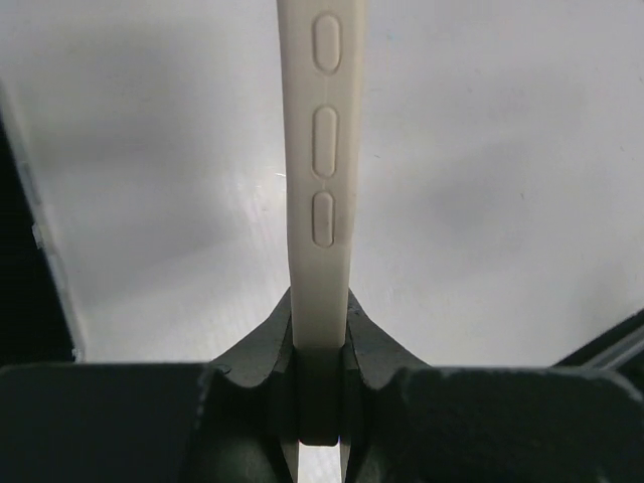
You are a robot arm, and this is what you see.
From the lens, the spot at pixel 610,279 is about 16.0 inches away.
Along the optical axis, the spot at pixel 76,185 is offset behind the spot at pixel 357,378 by 4.9 inches.
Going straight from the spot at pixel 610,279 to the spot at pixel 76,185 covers 18.7 inches.
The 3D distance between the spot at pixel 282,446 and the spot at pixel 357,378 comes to 0.8 inches.
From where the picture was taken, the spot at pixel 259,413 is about 2.0 inches away.
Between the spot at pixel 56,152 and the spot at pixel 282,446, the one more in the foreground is the spot at pixel 282,446.
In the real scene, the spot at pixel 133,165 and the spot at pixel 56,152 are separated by 1.3 inches, point to point.
